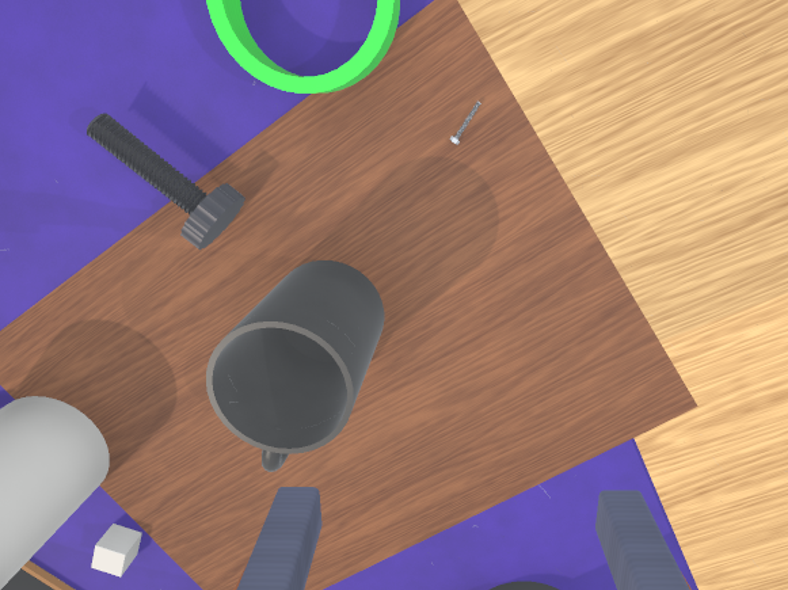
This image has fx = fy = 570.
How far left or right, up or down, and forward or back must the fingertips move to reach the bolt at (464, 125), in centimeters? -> Move 0.8 cm right, 7.6 cm up and 20.9 cm forward.
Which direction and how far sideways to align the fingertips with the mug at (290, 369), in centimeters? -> Something like 9.3 cm left.
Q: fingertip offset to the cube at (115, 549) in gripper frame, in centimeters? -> 23.5 cm left, 21.4 cm down and 21.0 cm forward.
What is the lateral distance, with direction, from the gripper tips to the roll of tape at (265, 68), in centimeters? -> Roughly 9.2 cm left.
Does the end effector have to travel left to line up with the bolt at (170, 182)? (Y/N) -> Y
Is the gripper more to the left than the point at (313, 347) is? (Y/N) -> N
